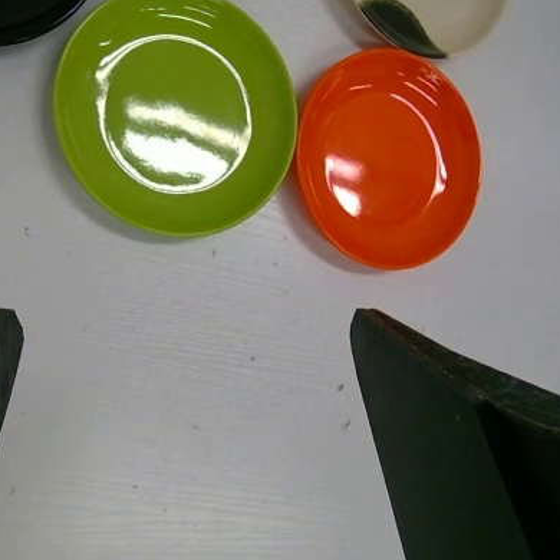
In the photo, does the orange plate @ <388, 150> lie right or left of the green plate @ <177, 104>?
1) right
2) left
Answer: 1
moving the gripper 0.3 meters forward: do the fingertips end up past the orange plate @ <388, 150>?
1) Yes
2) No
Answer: 1
